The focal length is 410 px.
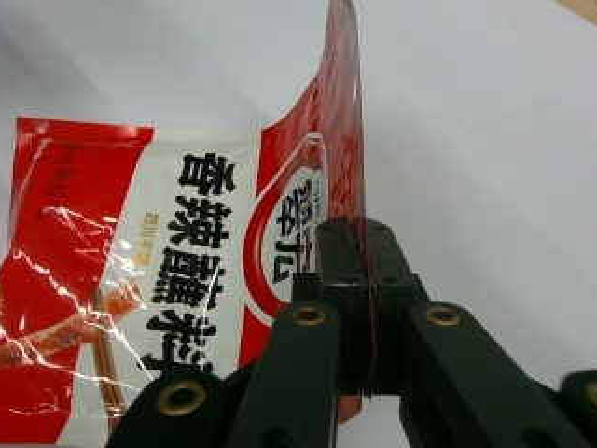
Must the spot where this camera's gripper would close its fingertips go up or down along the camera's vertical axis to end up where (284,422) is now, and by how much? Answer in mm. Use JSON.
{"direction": "down", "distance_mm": 18}

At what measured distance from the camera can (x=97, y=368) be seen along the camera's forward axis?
0.156 metres

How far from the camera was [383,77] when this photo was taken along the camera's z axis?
10.47 inches

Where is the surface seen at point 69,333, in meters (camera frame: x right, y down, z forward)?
(-0.090, 0.043, 0.163)

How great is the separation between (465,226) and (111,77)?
0.733ft

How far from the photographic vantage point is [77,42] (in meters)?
0.262

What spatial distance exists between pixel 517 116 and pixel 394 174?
10.3cm

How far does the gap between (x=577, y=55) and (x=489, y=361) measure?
1.093 ft

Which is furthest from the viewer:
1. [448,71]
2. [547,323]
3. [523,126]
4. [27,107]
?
[448,71]

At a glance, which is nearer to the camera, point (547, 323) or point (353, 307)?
point (353, 307)

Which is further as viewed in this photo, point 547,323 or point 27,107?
point 27,107

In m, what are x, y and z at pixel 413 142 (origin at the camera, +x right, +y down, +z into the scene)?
(0.068, -0.048, 0.237)

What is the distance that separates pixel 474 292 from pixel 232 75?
0.623 ft

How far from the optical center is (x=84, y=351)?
6.27 inches

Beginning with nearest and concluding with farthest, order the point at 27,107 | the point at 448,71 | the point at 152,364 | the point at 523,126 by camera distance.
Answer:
the point at 152,364
the point at 27,107
the point at 523,126
the point at 448,71

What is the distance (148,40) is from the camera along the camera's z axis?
26.8 cm

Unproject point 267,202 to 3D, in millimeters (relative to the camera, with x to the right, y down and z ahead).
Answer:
(-15, -11, 201)

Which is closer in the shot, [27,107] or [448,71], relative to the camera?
[27,107]

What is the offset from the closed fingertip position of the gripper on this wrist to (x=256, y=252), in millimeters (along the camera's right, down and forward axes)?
(-32, 7, 75)

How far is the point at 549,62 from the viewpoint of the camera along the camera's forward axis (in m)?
0.288

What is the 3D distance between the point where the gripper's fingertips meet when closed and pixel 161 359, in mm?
94

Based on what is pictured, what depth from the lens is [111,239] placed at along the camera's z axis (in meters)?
0.185

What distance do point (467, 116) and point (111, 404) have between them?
244mm

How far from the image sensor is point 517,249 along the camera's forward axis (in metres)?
0.205

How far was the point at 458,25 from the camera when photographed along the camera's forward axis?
30.3 centimetres

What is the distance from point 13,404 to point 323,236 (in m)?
0.132

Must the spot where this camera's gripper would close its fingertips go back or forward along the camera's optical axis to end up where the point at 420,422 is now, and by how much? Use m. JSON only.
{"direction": "back", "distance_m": 0.044}
